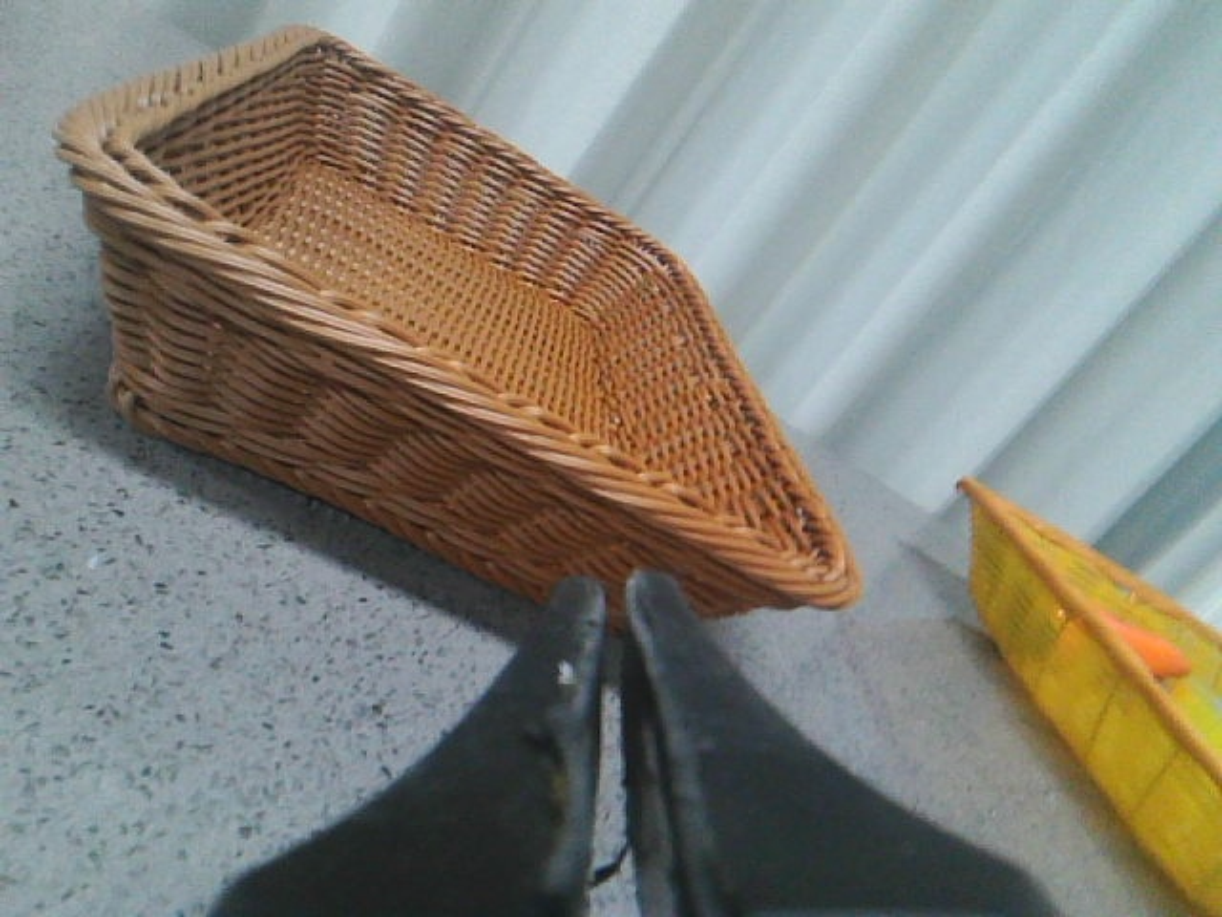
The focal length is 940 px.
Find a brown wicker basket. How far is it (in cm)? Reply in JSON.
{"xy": [440, 308], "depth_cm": 40.6}
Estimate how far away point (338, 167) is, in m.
0.48
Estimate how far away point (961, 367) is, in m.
0.77
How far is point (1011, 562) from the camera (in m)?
0.52
